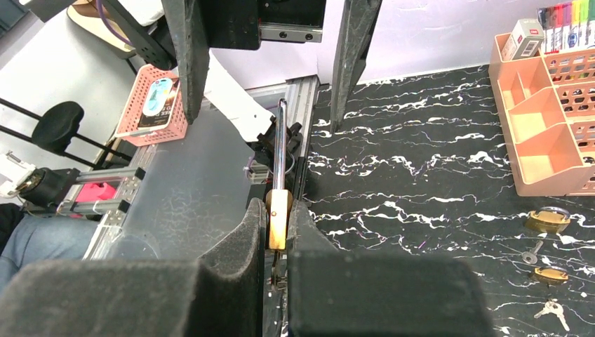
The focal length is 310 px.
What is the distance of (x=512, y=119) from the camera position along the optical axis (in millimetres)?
574

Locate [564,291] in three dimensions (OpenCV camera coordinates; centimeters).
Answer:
(38.1, 17.1, 43.0)

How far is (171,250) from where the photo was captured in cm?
70.9

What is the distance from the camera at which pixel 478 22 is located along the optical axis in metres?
0.67

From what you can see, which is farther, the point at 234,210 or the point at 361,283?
the point at 234,210

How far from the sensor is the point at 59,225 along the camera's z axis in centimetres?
91.5

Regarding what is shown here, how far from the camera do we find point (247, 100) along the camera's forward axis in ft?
1.85

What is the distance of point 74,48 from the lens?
2.18 m

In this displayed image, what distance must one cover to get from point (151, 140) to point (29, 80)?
162.8cm

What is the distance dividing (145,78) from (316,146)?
2.270ft

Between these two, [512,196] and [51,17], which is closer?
[512,196]

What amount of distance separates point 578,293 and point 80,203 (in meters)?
1.14

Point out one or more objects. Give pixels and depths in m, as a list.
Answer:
- brass padlock (278, 219): 0.130 m

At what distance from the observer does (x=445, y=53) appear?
29.18 inches

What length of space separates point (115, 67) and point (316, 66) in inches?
92.21

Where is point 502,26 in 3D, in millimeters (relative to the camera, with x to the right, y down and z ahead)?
(452, -321, 666)

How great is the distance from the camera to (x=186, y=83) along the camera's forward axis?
18.2cm

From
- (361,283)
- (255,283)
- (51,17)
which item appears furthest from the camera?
(51,17)
